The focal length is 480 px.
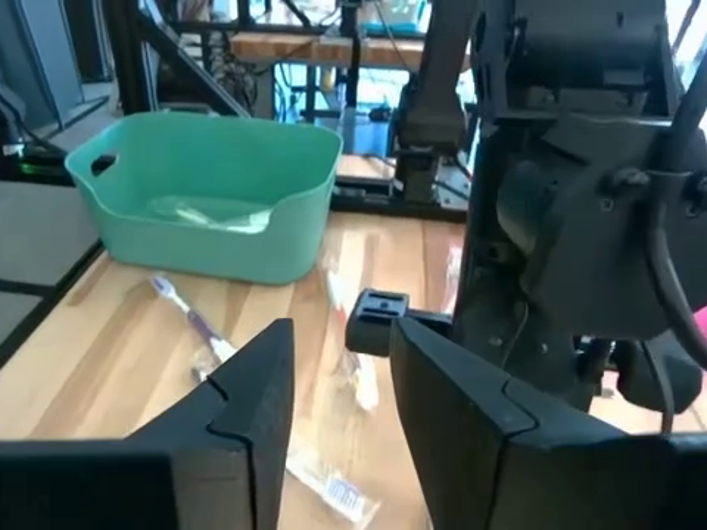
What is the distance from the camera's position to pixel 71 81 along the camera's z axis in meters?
3.143

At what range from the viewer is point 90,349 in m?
0.415

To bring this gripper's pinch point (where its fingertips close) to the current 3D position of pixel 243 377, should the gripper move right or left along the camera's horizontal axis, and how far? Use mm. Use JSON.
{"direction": "left", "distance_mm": 17}

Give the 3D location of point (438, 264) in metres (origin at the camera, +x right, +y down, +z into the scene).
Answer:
(0.096, -0.001, 0.566)

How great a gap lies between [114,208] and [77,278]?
0.317ft

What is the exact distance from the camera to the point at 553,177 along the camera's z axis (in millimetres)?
184

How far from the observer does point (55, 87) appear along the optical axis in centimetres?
298.6

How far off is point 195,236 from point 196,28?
4.595 feet

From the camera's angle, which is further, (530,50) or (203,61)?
(203,61)

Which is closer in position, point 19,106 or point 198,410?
point 198,410

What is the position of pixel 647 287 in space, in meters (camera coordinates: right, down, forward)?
(0.100, 0.008, 0.174)

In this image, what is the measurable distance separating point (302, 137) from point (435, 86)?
0.160 metres

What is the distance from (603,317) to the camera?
0.177 meters

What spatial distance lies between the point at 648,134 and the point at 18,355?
18.81 inches

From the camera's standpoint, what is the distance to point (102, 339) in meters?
0.426

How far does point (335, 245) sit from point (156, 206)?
0.239 meters

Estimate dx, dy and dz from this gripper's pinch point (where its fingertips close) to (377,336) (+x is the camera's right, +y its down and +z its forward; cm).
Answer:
(1.4, 2.5, 17.9)

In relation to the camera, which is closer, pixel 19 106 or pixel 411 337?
pixel 411 337

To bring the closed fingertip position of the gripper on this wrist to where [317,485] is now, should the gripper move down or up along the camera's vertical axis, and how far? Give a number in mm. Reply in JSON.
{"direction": "down", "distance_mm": 136}

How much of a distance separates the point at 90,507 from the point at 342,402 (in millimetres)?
375

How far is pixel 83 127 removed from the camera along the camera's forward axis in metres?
3.114

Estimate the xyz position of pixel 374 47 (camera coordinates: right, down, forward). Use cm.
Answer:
(6.3, -67.4, 148.8)

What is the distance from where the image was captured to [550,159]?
194 mm

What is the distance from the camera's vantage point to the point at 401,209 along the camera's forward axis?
2.108ft

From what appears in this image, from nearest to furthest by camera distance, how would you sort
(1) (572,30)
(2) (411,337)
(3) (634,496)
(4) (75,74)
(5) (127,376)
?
(3) (634,496)
(2) (411,337)
(1) (572,30)
(5) (127,376)
(4) (75,74)

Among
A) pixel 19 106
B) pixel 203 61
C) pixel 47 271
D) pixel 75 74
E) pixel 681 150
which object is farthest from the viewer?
pixel 75 74

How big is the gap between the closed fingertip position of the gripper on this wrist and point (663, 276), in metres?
0.114
